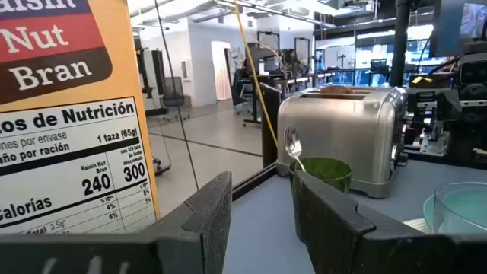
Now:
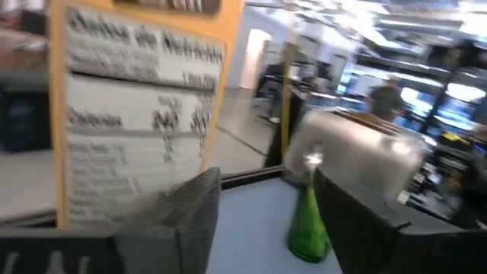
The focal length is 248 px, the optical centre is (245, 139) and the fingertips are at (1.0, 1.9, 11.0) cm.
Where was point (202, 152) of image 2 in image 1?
[149, 197]
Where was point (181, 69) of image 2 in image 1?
[94, 135]
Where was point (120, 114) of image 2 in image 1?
[47, 195]
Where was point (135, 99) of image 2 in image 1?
[57, 176]
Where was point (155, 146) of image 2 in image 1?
[95, 209]
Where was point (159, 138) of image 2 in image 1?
[96, 201]
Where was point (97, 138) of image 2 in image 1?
[29, 223]
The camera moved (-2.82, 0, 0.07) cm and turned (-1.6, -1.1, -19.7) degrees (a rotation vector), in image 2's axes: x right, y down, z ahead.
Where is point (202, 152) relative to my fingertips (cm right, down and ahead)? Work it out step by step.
In image 1: (149, 197)
Lens distortion: small
Without the rotation = (149, 197) rotated by (1.6, 1.1, 19.7) degrees = (142, 155)
Parallax in x = 142 − 202 = -60 px
Pixels from centre = 142 − 245 = -103 px
Depth = (focal length × move right − pixels from centre × move ahead) / parallax = (248 × (-2.82) − (-103) × 0.07) / (-60) = (-699.36 − (-7.21)) / (-60) = -692.15 / (-60) = 11.5 cm
Right of the camera = (x − centre x) × depth / focal length = (202 − 245) × 11.5 / 248 = -2.0 cm
Down from the camera = (y − centre y) × depth / focal length = (152 − 139) × 11.5 / 248 = 0.6 cm
From the fingertips = (right, down, depth) − fingertips = (-2.0, 0.6, 11.5) − (1.0, 1.9, 11.0) = (-3.0, -1.3, 0.5) cm
If I closed now, would that point be between the fingertips? maybe
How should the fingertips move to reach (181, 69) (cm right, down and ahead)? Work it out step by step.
In image 1: (94, 135)
Lens distortion: small
Without the rotation = (94, 135) rotated by (1.6, 1.1, 19.7) degrees = (111, 79)
Parallax in x = 111 − 181 = -70 px
Pixels from centre = 111 − 245 = -134 px
Depth = (focal length × move right − pixels from centre × move ahead) / parallax = (248 × (-2.82) − (-134) × 0.07) / (-70) = (-699.36 − (-9.38)) / (-70) = -689.98 / (-70) = 9.9 cm
Right of the camera = (x − centre x) × depth / focal length = (181 − 245) × 9.9 / 248 = -2.6 cm
Down from the camera = (y − centre y) × depth / focal length = (69 − 139) × 9.9 / 248 = -2.8 cm
From the fingertips = (right, down, depth) − fingertips = (-2.6, -2.8, 9.9) − (1.0, 1.9, 11.0) = (-3.6, -4.7, -1.1) cm
If I closed now, would that point be between the fingertips? no
